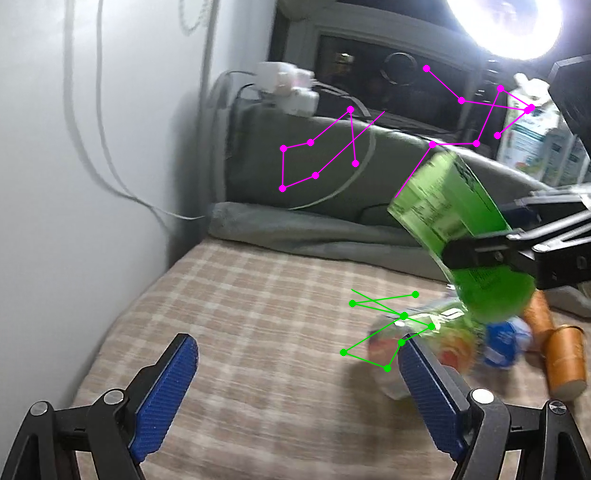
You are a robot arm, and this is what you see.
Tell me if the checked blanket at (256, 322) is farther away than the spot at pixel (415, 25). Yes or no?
No
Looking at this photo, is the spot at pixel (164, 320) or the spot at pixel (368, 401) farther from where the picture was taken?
Between the spot at pixel (164, 320) and the spot at pixel (368, 401), the object deeper in the scene is the spot at pixel (164, 320).
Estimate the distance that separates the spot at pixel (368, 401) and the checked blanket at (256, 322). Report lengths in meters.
The segment joining the spot at pixel (368, 401) and the checked blanket at (256, 322) has a length of 0.14 m.
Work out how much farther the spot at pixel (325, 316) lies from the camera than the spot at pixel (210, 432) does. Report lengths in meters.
The extra depth of the spot at pixel (325, 316) over the spot at pixel (210, 432) is 0.14 m.
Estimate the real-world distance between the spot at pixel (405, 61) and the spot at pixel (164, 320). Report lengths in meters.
The distance separating the spot at pixel (405, 61) and the spot at pixel (164, 320) is roughly 1.21 m.
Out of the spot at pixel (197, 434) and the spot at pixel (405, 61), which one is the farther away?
Between the spot at pixel (405, 61) and the spot at pixel (197, 434), the one that lies farther from the camera is the spot at pixel (405, 61).
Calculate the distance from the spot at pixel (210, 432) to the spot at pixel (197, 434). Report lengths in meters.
The distance from the spot at pixel (210, 432) to the spot at pixel (197, 434) is 0.01 m.
